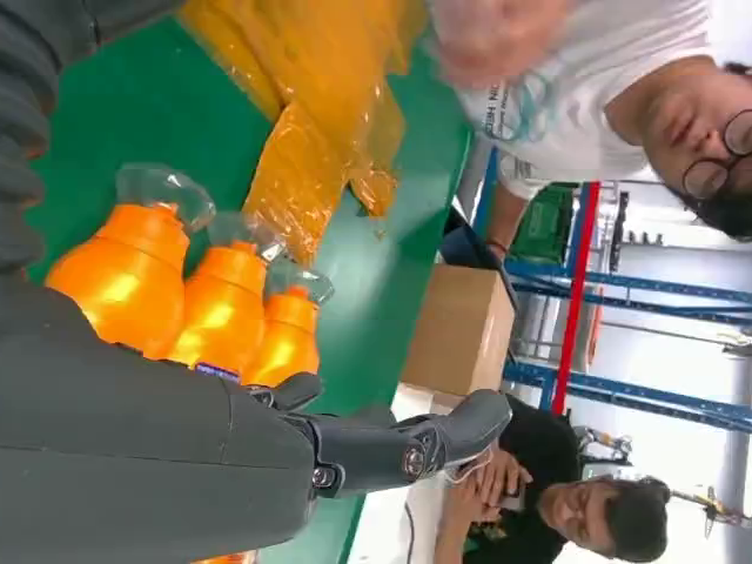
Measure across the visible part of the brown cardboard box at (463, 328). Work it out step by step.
Actual span ≈ 21.8 cm
Opposite edges: (448, 392), (478, 269)
Span in pixels = √((478 − 448)² + (392 − 269)²) = 127 px
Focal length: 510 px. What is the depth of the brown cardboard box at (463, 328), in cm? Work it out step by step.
Distance = focal length × actual span / span in pixels = 510 × 21.8 / 127 = 87.5 cm
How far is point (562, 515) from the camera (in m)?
1.258
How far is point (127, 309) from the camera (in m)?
0.297
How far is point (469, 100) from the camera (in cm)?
88.6
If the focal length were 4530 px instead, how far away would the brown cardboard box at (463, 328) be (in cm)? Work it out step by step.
Distance = focal length × actual span / span in pixels = 4530 × 21.8 / 127 = 777.6 cm
